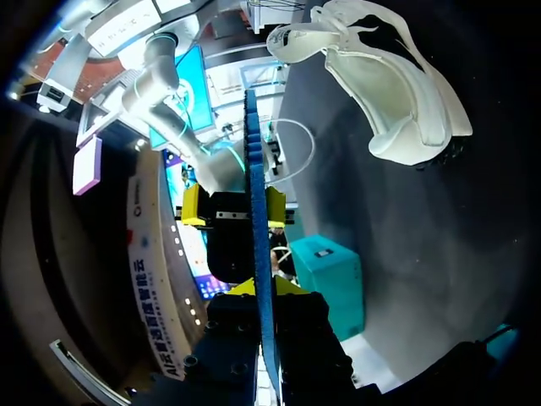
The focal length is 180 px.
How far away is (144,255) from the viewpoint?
4.40 metres

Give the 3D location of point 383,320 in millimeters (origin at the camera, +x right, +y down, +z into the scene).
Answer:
(288, 284, 314)

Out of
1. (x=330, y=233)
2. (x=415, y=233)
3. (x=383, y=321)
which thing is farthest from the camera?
(x=330, y=233)

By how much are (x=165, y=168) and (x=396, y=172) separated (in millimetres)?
6967

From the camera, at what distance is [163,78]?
31.6 cm

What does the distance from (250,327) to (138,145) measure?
5.63 meters

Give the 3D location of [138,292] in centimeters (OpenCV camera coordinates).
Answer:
(-418.9, 271.9, 411.5)

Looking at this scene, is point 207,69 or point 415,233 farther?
point 207,69

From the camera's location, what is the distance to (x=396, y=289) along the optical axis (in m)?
0.27

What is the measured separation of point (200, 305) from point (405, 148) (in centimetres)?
777.5

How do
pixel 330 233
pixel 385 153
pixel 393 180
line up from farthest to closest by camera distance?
pixel 330 233 > pixel 393 180 > pixel 385 153

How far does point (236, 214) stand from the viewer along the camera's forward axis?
199mm

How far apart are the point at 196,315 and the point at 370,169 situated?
7.39 metres

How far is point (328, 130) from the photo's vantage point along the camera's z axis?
42.4 centimetres

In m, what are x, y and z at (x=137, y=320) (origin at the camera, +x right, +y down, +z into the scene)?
(-4.146, 3.579, 3.608)

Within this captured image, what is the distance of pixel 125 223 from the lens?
167.80 inches

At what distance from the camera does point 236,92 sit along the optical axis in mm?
3306

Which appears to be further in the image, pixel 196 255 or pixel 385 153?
pixel 196 255

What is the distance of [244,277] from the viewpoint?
7.83 inches

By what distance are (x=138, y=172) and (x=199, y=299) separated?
5.28 meters

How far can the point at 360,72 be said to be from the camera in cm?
13.0

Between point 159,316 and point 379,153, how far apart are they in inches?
256.99

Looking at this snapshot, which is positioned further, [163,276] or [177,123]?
[163,276]
